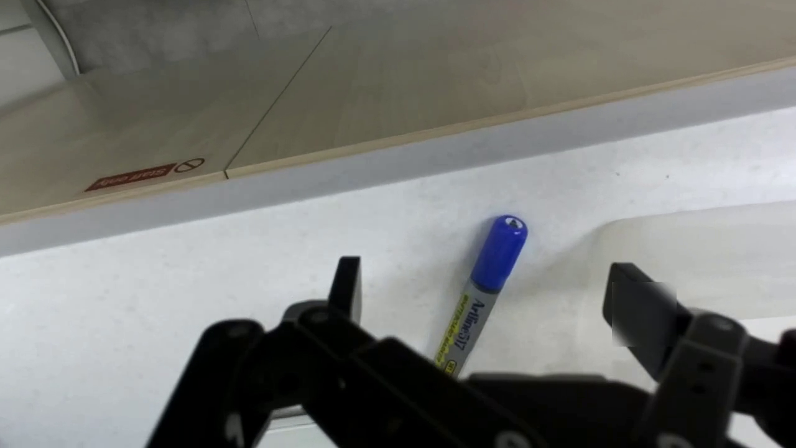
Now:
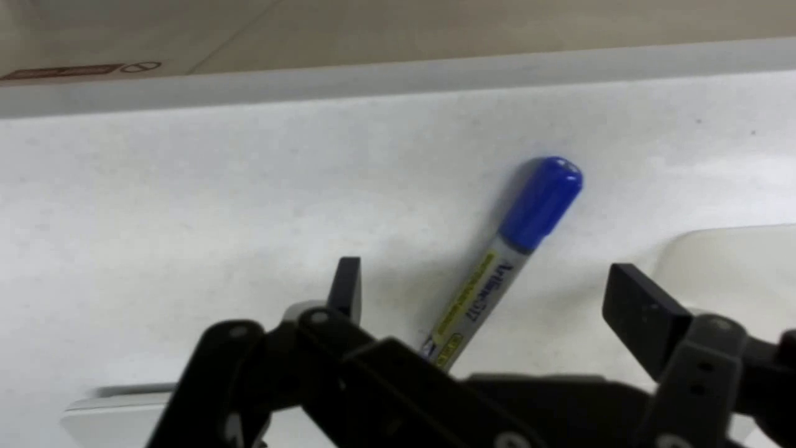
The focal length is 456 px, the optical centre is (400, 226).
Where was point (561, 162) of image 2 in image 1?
[508, 220]
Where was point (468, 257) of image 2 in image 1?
[454, 297]
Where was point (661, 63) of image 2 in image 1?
[582, 130]
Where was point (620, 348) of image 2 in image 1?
[606, 359]
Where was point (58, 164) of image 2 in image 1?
[138, 262]
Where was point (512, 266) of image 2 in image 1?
[484, 304]
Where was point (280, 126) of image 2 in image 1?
[290, 217]
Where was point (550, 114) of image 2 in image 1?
[493, 184]
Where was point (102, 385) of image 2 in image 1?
hidden
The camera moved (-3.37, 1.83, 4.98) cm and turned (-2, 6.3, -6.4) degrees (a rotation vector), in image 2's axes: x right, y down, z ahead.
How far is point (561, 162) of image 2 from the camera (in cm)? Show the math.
Same point in image 1: (508, 220)
Lens distortion: small
Without the rotation = (508, 220) rotated by (2, -6.3, 6.4) degrees = (457, 213)
Disparity in x = 457 - 561 = -104 px
Pixels from centre = 457 - 400 = 57 px
Depth = (focal length · move right - pixels from centre · move ahead) / disparity = (456 · (-3.37) - 57 · 4.98) / (-104) = (-1536.72 - 283.86) / (-104) = -1820.58 / (-104) = 17.5 cm
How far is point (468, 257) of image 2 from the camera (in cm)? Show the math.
Same point in image 1: (454, 297)
Lens distortion: small
Without the rotation = (454, 297) rotated by (2, -6.3, 6.4) degrees = (396, 283)
Disparity in x = 396 - 468 = -72 px
Pixels from centre = 396 - 400 = -4 px
Depth = (focal length · move right - pixels from centre · move ahead) / disparity = (456 · (-3.37) - (-4) · 4.98) / (-72) = (-1536.72 - (-19.92)) / (-72) = -1516.8 / (-72) = 21.1 cm
